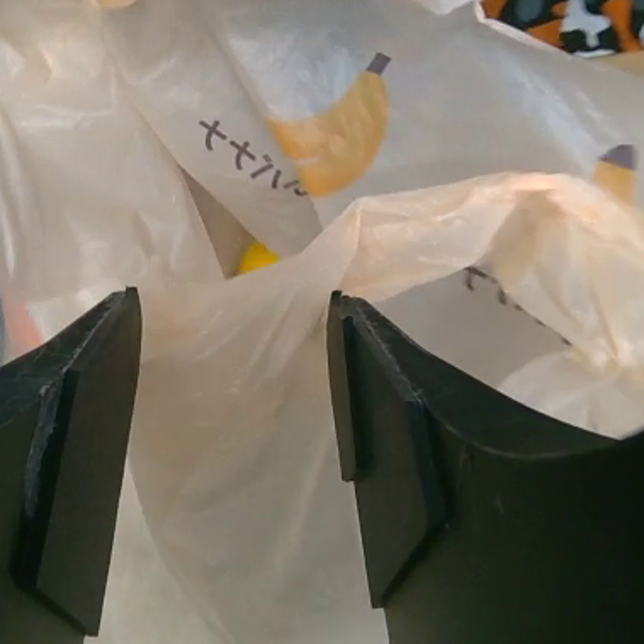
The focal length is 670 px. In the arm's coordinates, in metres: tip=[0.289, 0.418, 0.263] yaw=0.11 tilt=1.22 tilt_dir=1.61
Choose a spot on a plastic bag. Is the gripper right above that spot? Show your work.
Plastic bag: pixel (323, 79)
Spot straight below the gripper: (229, 323)
Offset right in the picture: about 0.025 m
Offset up in the picture: about 0.068 m
Picture right, in the arm's axes = (cos(yaw), sin(yaw)) = (cos(0.11), sin(0.11)) = (0.994, 0.110)
Picture up, in the arm's axes = (-sin(yaw), cos(yaw)) = (-0.110, 0.994)
Move = offset right * picture right + offset up * picture up = 0.025 * (0.994, 0.110) + 0.068 * (-0.110, 0.994) = (0.017, 0.070) m
Target = tip + move = (0.289, 0.418) + (0.017, 0.070) = (0.306, 0.488) m
Length of the move = sqrt(0.017^2 + 0.070^2) = 0.072 m
Lined up (within 0.02 m)? 0.072 >= 0.02, so no
